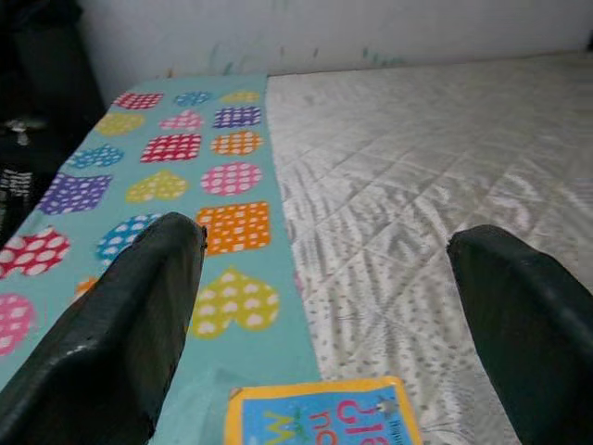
Q1. I'm trying to tell which is farther from the camera, the point at (346, 427) or the point at (39, 36).
(A) the point at (346, 427) (B) the point at (39, 36)
A1. (B) the point at (39, 36)

Q2. How much distance separates the camera from the point at (295, 246)?
(A) 37.8 in (B) 59.7 in (C) 23.9 in
A2. (C) 23.9 in

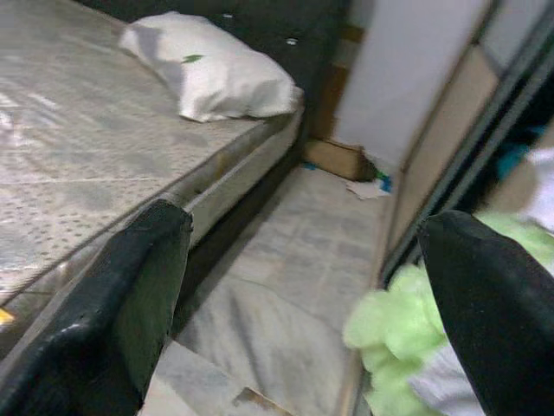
Q3. I'm trying to tell which is farther from the camera, the point at (480, 282) or the point at (280, 306).
(A) the point at (280, 306) (B) the point at (480, 282)
A3. (A) the point at (280, 306)

Q4. How much distance separates the camera from the point at (341, 393)?
(A) 34.9 in (B) 65.9 in (C) 18.5 in
A4. (A) 34.9 in

